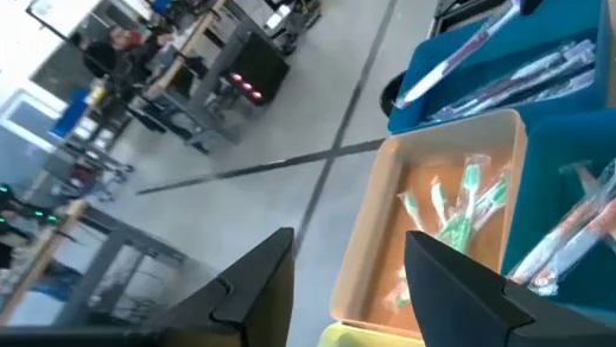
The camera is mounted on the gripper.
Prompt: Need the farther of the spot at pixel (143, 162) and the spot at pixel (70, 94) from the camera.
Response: spot at pixel (143, 162)

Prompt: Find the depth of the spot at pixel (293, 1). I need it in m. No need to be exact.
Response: 4.6

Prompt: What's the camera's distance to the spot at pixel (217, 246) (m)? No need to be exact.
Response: 2.8

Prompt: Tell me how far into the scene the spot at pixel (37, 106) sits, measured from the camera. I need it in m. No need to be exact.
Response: 4.7

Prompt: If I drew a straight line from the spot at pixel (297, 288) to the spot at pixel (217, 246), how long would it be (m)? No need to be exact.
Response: 1.0

